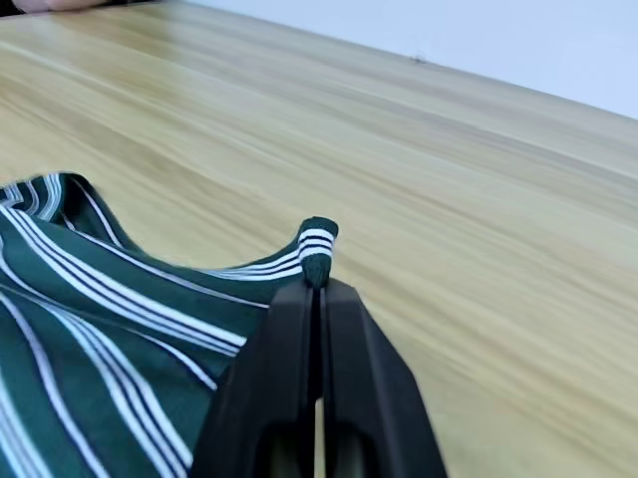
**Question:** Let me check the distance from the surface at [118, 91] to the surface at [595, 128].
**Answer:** It comes to 652 millimeters.

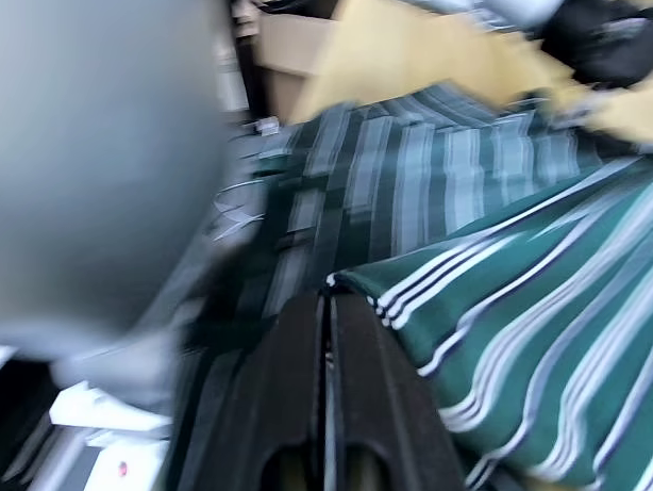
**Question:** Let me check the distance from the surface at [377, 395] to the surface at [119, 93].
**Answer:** It comes to 146 millimeters.

